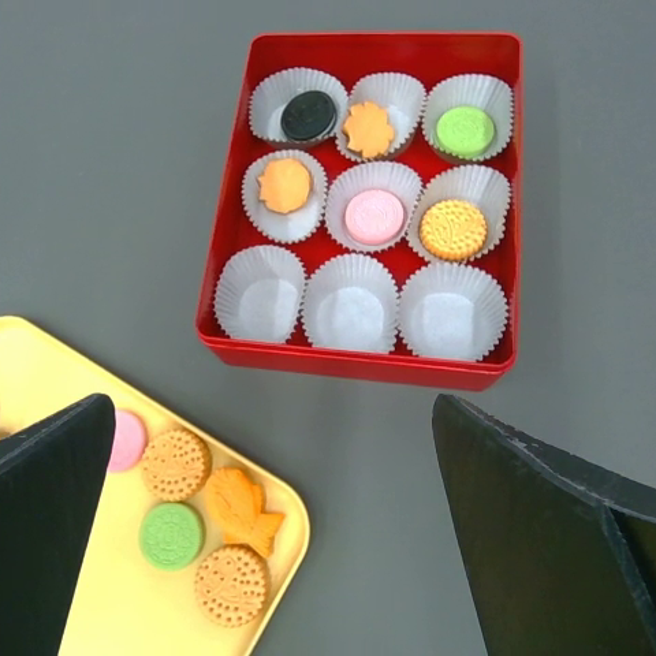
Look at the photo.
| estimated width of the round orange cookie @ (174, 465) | 49 mm. |
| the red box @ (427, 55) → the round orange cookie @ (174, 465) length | 356 mm. |
